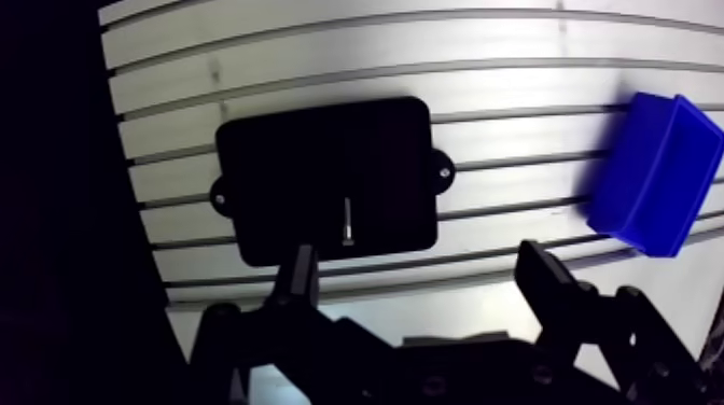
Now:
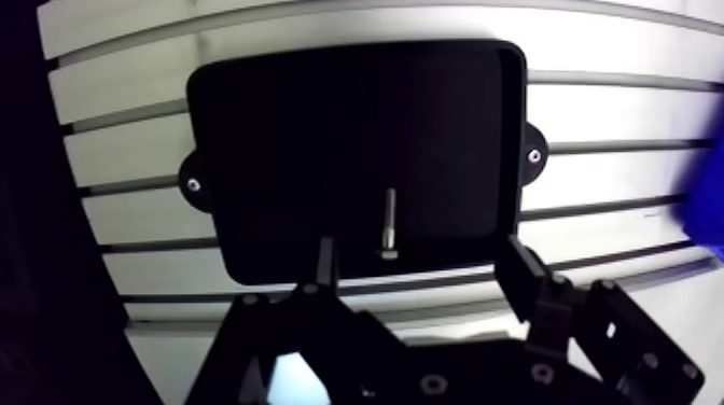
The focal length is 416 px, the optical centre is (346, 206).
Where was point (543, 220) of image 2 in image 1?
[458, 219]
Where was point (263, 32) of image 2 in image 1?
[262, 101]
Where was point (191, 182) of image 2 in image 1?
[218, 197]
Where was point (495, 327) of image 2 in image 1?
[435, 300]
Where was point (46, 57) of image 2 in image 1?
[116, 113]
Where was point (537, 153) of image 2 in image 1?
[446, 170]
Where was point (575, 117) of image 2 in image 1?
[478, 144]
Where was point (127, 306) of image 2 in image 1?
[168, 290]
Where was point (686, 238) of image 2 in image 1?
[593, 231]
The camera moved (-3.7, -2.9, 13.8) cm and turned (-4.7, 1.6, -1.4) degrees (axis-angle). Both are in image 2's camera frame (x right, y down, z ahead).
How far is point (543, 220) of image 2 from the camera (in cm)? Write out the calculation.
In image 1: (458, 219)
Lens distortion: too large to triangulate
Depth ≈ 28.1 cm
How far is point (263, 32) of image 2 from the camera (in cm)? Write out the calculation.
In image 1: (262, 101)
Lens distortion: too large to triangulate
Depth ≈ 22.5 cm
